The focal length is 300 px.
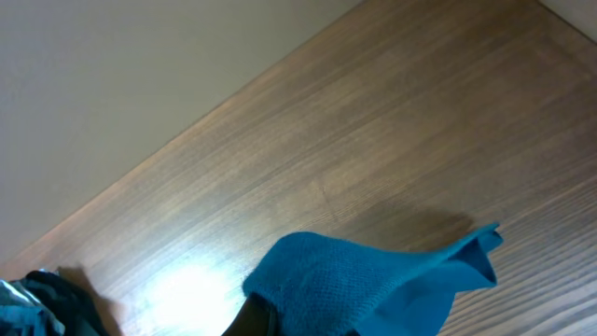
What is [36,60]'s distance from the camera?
0.45 m

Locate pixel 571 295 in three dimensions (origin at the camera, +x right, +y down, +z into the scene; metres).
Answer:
(0.364, 0.169, 0.396)

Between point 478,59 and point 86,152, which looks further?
point 86,152

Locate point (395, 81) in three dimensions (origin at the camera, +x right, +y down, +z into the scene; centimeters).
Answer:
(18.7, -16.1, 56.8)

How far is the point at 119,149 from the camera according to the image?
26.75 inches

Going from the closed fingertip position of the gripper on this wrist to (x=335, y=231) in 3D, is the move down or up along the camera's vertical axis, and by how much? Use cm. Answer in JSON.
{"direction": "down", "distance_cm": 7.8}

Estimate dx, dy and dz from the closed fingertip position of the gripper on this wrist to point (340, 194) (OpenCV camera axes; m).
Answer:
(0.082, 0.014, 0.450)

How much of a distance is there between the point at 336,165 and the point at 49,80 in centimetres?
49.7

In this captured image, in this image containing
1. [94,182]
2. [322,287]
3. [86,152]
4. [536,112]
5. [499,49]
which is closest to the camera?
[322,287]

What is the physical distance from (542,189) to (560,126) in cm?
10.2

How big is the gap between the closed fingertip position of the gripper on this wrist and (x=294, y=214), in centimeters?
47.5

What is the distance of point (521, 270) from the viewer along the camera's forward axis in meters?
0.42

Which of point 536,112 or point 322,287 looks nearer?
point 322,287

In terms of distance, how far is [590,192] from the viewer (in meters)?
0.42

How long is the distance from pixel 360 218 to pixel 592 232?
1.024 feet

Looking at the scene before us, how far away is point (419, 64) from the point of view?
1.840 ft

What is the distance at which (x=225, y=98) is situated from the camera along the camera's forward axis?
0.70 meters

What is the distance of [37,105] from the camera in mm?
505

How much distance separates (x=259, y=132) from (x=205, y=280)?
319 millimetres

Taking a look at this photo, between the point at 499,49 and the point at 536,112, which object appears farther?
the point at 499,49

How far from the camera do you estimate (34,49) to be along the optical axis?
43.4 cm

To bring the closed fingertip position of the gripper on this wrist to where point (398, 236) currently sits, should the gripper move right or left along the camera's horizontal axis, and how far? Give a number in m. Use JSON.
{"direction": "right", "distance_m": 0.168}

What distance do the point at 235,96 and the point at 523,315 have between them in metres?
0.65

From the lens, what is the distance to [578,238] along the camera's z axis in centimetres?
40.9

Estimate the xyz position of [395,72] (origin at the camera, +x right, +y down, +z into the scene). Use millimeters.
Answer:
(189, -181, 573)

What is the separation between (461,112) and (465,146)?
0.199ft

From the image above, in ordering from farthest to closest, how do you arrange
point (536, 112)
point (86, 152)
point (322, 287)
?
point (86, 152)
point (536, 112)
point (322, 287)
